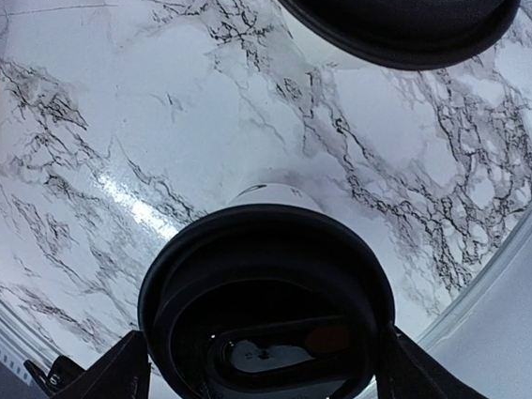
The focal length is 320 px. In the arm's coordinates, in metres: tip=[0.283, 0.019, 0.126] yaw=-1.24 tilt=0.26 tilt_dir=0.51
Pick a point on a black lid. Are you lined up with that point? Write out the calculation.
Black lid: pixel (400, 15)
Going straight down, the gripper lands at: (263, 350)
Offset right in the image ≈ 0.036 m
Offset up in the image ≈ 0.098 m
Image right, in the arm's axes = (cos(yaw), sin(yaw)) = (cos(-1.24), sin(-1.24)) = (0.325, -0.946)
Image up, in the arm's axes = (-sin(yaw), cos(yaw)) = (0.946, 0.325)
Move = offset right × image right + offset up × image up = 0.036 × (0.325, -0.946) + 0.098 × (0.946, 0.325) = (0.104, -0.002) m
Goal = tip + move = (0.283, 0.019) + (0.104, -0.002) = (0.387, 0.017) m
Length of the move = √(0.104² + (-0.002)²) = 0.104 m
Lined up (within 0.02 m)? 0.104 ≥ 0.02, so no
